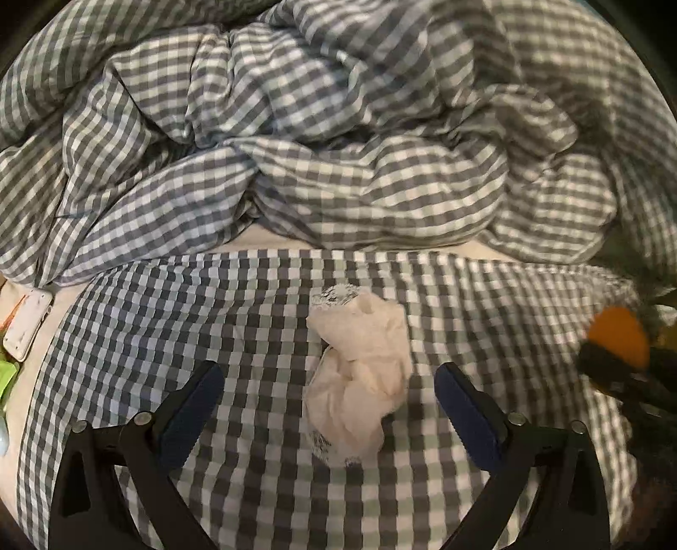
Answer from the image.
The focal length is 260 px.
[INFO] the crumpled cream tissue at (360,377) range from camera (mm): 127
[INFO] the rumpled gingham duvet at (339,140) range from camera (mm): 214
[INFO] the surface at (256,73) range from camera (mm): 155
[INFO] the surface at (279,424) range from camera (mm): 139
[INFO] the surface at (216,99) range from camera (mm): 169
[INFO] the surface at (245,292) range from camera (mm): 207
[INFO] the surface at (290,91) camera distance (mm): 169
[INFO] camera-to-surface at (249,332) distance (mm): 182
